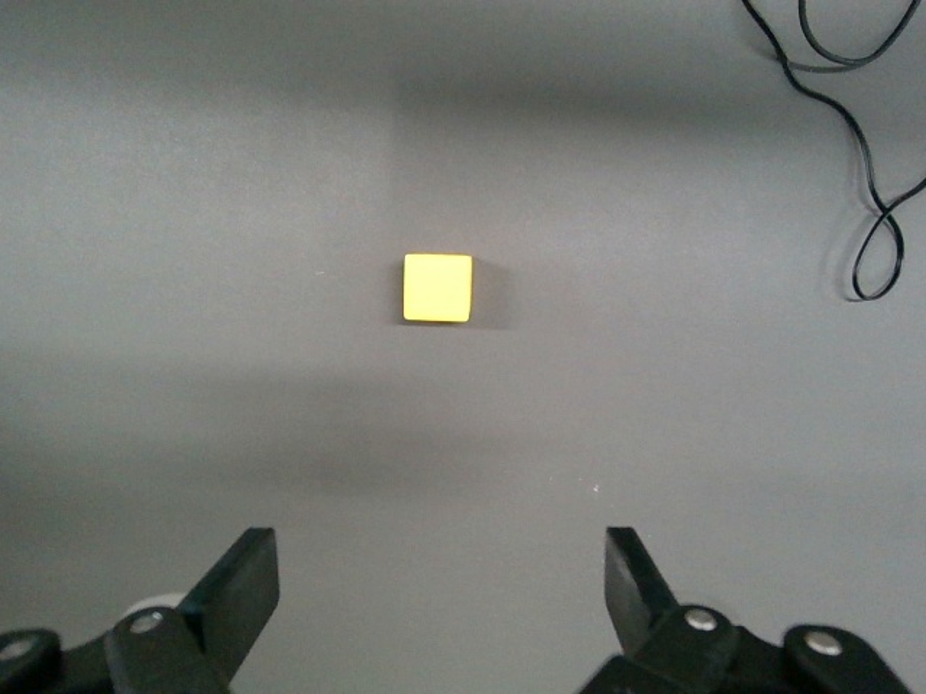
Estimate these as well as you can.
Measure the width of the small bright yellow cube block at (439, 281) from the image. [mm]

51 mm

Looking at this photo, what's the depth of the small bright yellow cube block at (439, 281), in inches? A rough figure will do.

17 in

